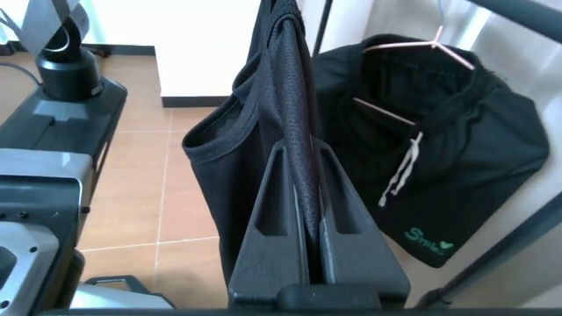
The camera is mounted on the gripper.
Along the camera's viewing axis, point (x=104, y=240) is 47 inches out.
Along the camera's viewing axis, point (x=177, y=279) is 44 inches out.
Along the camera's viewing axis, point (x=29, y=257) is 13 inches out.
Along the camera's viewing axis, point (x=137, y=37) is 82 inches out.
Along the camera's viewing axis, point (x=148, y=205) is 52 inches out.
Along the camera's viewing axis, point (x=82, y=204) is 16 inches out.
